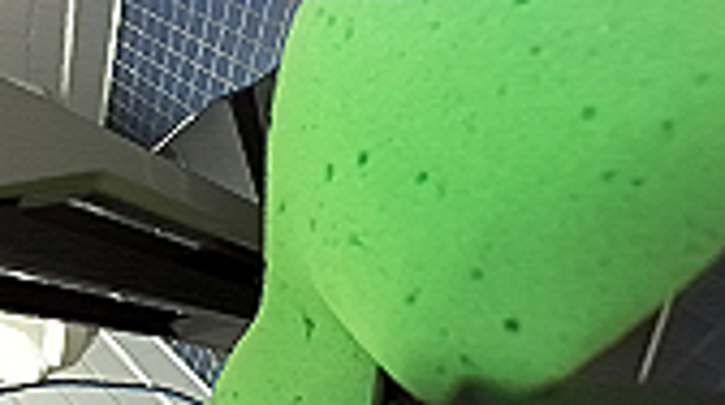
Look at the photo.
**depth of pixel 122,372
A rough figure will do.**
Around 104 cm.

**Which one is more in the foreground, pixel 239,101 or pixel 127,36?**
Pixel 239,101 is the nearer one.

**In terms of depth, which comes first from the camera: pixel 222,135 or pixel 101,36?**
Looks like pixel 222,135.

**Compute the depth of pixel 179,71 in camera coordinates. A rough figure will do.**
It's about 92 cm away.

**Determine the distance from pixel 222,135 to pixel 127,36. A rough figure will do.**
Roughly 74 cm.

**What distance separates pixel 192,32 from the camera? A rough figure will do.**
That's 87 cm.

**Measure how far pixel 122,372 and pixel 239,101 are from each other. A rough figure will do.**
It comes to 95 cm.

